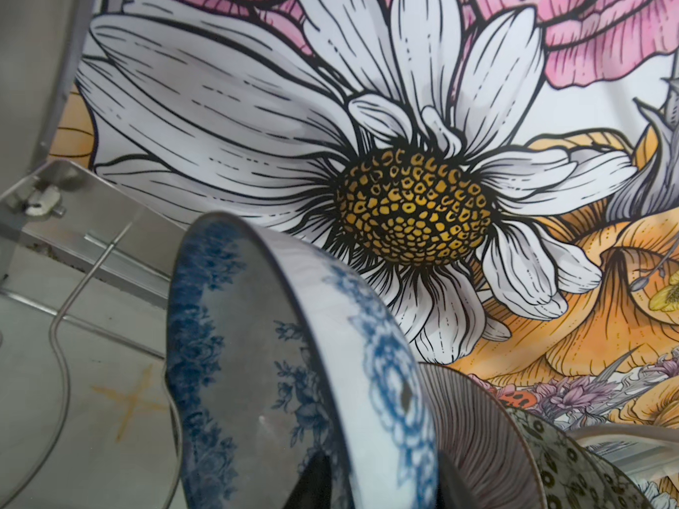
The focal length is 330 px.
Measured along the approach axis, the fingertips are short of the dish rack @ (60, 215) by 5.9 cm.
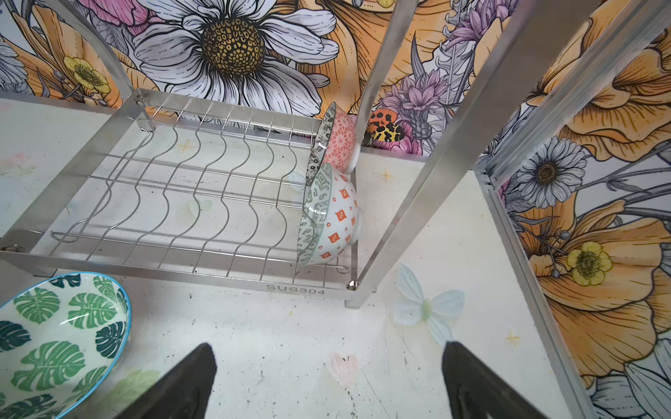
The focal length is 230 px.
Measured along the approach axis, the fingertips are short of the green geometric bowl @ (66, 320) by 12.1 cm.
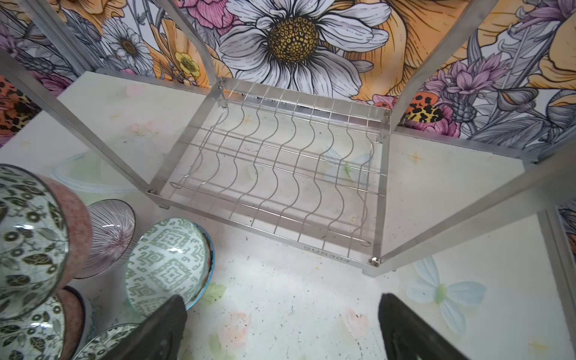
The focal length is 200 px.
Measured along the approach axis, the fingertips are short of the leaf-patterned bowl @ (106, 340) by 7.6 cm.
